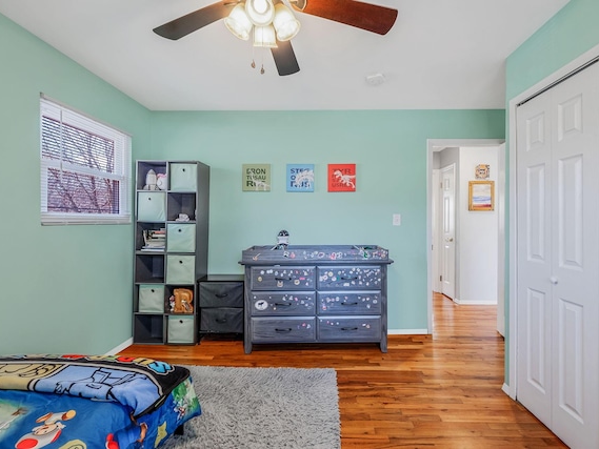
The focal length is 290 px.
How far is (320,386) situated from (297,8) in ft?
7.68

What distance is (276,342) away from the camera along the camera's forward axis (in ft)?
9.04

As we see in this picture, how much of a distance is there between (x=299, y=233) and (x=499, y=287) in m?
2.40

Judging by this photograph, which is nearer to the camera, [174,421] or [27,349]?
[174,421]

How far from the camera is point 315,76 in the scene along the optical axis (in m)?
2.44

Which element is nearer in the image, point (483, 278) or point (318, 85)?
point (318, 85)

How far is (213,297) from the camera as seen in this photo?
2966mm

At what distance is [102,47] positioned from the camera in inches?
84.3

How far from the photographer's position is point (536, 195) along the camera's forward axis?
5.81 feet

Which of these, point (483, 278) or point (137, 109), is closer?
point (137, 109)

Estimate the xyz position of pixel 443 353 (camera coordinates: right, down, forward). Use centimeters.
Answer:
(136, 122, 267)

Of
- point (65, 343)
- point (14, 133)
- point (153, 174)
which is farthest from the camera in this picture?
point (153, 174)

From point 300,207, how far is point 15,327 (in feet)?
7.81

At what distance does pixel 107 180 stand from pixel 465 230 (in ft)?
14.8

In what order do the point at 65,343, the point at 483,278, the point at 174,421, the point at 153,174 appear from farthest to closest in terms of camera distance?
the point at 483,278 > the point at 153,174 > the point at 65,343 > the point at 174,421

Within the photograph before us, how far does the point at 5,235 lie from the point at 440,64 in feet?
10.5

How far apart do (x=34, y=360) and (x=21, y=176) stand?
1153 mm

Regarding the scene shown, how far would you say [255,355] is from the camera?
2729 millimetres

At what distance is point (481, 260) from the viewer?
417 centimetres

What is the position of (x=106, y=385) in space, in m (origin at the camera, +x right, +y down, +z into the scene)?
(-0.89, 0.75, 1.40)

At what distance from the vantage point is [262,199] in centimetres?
326

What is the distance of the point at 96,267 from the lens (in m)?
2.60

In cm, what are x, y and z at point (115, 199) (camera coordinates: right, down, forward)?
(-177, -24, 290)
